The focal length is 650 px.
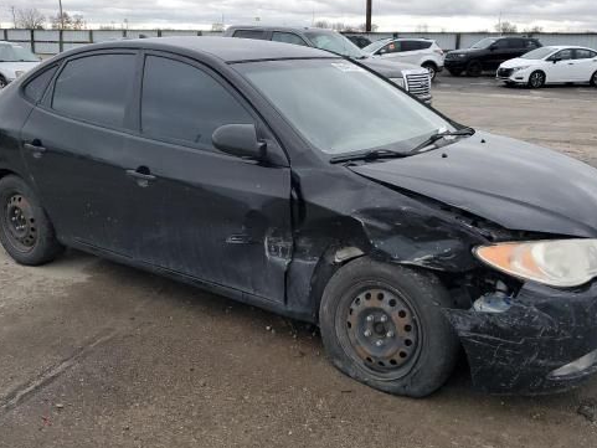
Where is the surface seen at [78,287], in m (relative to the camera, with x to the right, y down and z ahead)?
(-1.46, 0.42, 4.45)

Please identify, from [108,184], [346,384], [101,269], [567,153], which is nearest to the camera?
[346,384]

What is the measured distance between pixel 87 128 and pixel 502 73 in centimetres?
2134

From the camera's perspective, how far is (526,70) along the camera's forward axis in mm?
22218

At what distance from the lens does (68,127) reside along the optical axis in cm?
421

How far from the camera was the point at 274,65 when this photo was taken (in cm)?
383

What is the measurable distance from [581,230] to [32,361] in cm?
279

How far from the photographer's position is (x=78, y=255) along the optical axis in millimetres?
5031

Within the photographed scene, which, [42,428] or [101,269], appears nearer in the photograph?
[42,428]

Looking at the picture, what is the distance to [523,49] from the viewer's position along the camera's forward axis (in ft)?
89.7

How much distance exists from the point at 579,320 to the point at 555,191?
26.4 inches

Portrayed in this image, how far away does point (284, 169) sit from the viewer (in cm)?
322

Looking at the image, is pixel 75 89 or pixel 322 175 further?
pixel 75 89

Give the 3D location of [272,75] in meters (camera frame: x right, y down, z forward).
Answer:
(-0.15, -0.84, 3.69)

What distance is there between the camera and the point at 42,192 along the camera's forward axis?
14.5 ft

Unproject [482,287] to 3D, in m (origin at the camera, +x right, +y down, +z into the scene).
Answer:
(0.76, 0.26, 2.70)

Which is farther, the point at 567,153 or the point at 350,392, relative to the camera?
the point at 567,153

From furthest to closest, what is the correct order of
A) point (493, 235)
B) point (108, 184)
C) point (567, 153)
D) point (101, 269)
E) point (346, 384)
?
point (567, 153)
point (101, 269)
point (108, 184)
point (346, 384)
point (493, 235)

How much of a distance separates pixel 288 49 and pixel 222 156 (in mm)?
1124

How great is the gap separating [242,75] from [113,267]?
6.49 ft

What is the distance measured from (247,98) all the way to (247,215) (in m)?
0.62

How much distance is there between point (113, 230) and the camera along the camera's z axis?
4041mm

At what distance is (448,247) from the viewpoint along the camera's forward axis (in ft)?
9.01
